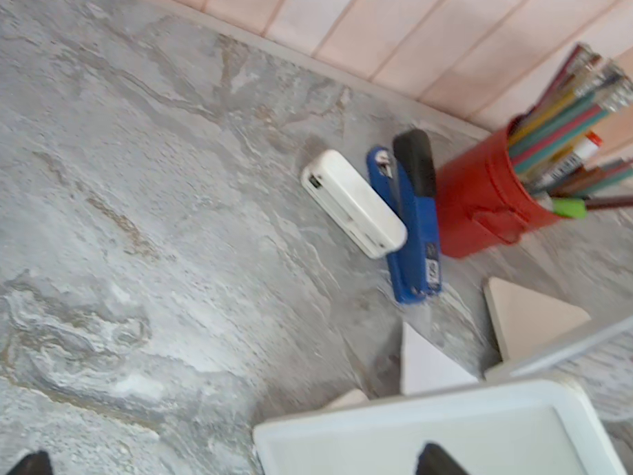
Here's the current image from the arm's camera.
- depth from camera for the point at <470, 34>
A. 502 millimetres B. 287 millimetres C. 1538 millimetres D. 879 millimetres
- A
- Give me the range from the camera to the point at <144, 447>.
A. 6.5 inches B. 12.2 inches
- B
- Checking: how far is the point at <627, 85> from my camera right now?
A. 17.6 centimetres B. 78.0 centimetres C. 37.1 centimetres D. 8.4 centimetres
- C
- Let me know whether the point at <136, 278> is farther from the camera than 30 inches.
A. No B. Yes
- A
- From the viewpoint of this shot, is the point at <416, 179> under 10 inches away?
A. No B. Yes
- A
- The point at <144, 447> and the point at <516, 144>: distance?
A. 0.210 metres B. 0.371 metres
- B
